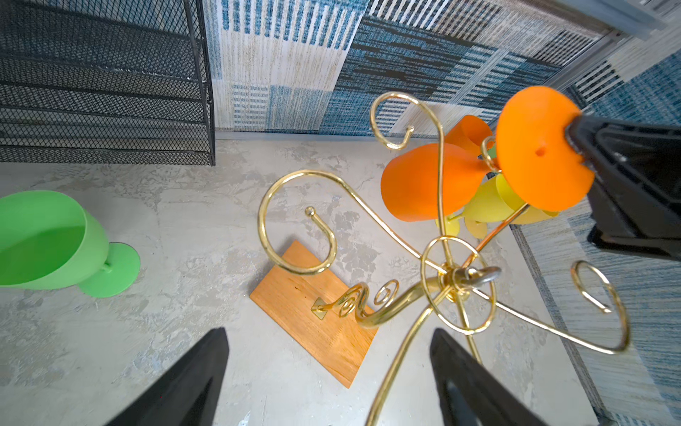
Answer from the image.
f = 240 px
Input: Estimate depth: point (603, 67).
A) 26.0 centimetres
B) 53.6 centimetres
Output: B
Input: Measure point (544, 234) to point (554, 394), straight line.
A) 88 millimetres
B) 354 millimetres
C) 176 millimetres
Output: B
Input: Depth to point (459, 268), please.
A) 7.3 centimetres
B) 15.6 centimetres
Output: B
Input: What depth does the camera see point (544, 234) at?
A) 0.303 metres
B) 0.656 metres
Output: B
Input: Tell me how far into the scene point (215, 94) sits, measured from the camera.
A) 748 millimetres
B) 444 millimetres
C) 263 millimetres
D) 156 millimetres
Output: B
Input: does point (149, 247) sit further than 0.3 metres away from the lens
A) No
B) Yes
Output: B
